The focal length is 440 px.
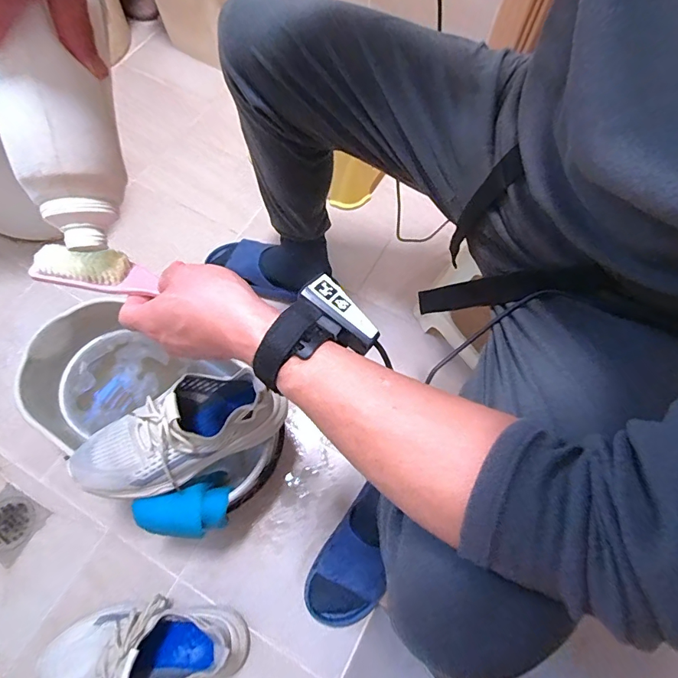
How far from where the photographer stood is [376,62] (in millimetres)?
481

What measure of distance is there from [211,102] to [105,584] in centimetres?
109.3

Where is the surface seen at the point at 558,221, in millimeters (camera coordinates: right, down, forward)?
(179, -97, 354)

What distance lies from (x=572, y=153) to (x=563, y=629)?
316 mm

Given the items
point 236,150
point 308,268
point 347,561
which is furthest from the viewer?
point 236,150

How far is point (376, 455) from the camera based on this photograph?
0.264 m

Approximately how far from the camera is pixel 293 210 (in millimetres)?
709

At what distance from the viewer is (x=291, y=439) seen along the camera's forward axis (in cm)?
82.8

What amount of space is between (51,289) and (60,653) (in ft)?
2.100

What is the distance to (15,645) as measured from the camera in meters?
0.693

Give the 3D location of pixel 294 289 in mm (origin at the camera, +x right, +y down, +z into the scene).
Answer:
(-91, -105, 903)

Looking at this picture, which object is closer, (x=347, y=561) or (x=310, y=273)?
(x=347, y=561)

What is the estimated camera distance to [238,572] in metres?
0.735

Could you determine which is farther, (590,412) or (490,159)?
(490,159)

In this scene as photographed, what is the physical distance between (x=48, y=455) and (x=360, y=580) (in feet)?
1.924

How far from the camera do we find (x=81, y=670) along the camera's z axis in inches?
25.55

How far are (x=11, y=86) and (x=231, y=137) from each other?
0.875 m

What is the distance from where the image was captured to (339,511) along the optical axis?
77.3cm

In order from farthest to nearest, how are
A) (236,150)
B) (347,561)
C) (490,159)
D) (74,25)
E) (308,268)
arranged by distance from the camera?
1. (236,150)
2. (308,268)
3. (347,561)
4. (490,159)
5. (74,25)

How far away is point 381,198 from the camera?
1.006 meters

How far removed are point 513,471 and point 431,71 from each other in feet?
1.482

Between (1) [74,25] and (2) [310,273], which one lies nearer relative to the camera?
(1) [74,25]

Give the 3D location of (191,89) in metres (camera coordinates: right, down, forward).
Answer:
(-0.396, -0.674, 1.143)
